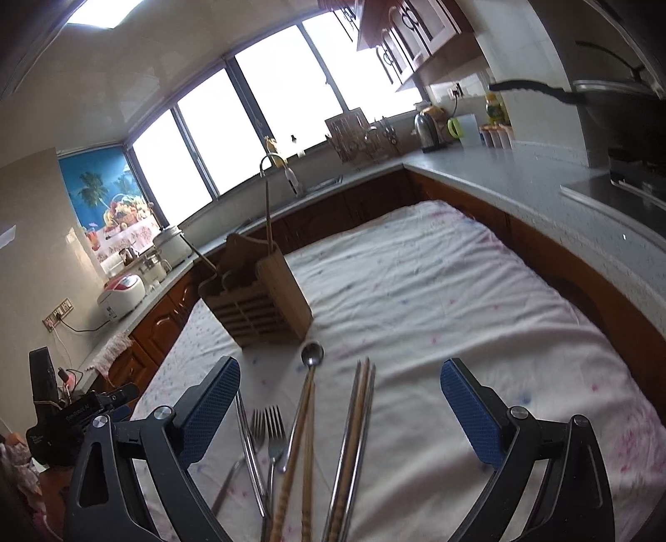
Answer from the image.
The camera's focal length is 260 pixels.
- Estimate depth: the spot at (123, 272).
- From where the picture was taken, the spot at (123, 272) is about 137.3 centimetres away.
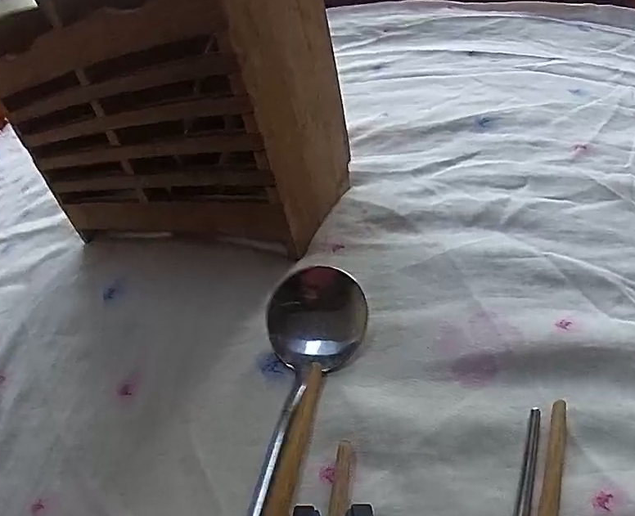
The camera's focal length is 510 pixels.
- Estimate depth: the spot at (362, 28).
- From where the picture was taken, the spot at (362, 28) is about 42.7 centimetres away.
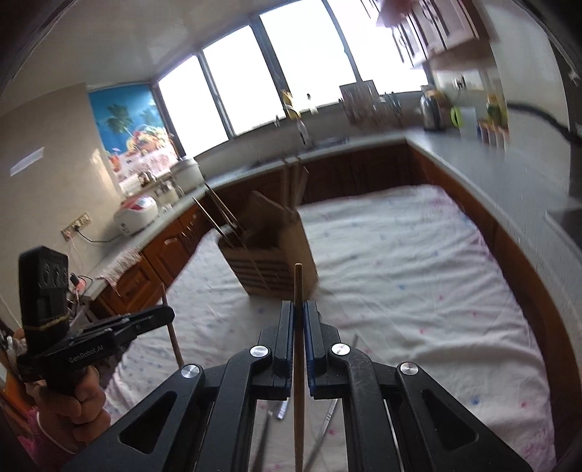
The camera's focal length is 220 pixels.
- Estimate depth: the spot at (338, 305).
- From where the picture was taken, the spot at (338, 305) is about 35.3 centimetres away.
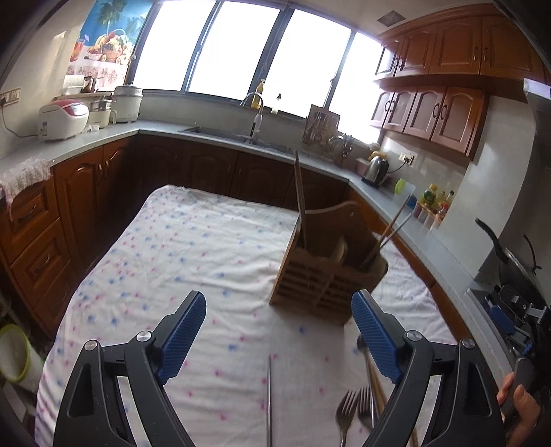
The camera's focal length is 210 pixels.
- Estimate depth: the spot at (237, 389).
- From where the picture was taken, the spot at (237, 389) is about 19.9 centimetres away.
